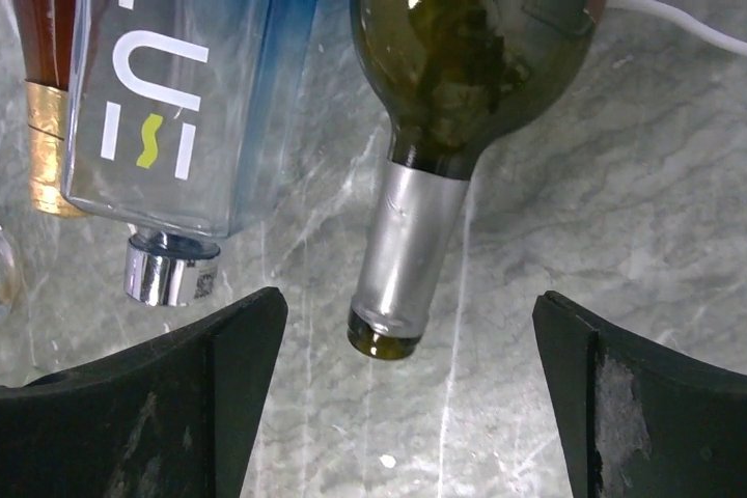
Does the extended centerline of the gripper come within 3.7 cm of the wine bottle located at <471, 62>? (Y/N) N
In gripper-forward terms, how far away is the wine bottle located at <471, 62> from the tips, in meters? roughly 0.036 m
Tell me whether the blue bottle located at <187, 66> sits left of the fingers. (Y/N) Y
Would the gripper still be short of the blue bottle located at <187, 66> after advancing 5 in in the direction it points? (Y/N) N
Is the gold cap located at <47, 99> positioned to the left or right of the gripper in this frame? left
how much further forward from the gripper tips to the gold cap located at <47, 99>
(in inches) roughly 3.7 in
